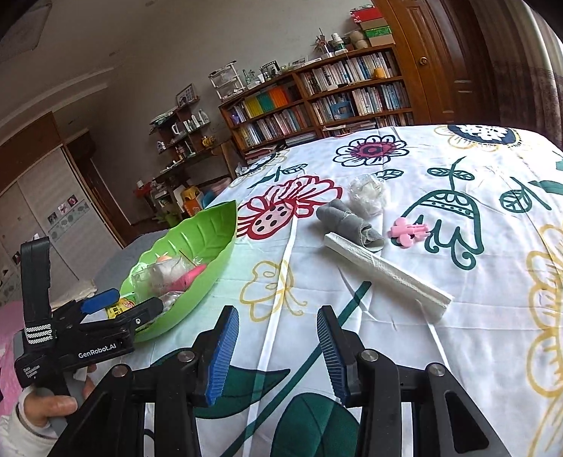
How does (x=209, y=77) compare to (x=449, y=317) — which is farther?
(x=209, y=77)

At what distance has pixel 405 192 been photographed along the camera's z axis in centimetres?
25.6

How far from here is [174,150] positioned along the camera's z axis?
2.624 meters

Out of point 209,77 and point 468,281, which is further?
point 209,77

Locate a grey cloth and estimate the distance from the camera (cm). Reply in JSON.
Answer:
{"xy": [348, 222], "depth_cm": 22.2}

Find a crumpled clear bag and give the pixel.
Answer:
[367,192]

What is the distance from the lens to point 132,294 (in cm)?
27.0

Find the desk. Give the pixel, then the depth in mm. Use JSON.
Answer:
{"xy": [467, 286], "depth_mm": 132}

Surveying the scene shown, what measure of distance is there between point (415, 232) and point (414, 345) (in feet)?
0.374

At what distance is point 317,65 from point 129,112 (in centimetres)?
280.2

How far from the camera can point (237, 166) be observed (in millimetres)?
2258

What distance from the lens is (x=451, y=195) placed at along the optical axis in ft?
0.710

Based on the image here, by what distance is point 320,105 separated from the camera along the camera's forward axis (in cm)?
168.9

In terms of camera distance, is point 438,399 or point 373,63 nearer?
point 438,399

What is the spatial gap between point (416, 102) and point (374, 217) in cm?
170.7

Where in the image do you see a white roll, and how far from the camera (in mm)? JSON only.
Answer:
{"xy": [387, 274], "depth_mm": 165}

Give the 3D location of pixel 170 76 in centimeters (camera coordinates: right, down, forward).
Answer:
(-127.2, -181.6, 208.4)

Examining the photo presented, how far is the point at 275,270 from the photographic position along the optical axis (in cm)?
24.0

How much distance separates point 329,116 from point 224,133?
1.171m

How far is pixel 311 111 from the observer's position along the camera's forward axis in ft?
5.619

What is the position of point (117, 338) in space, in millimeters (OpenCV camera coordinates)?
(-123, 78, 127)
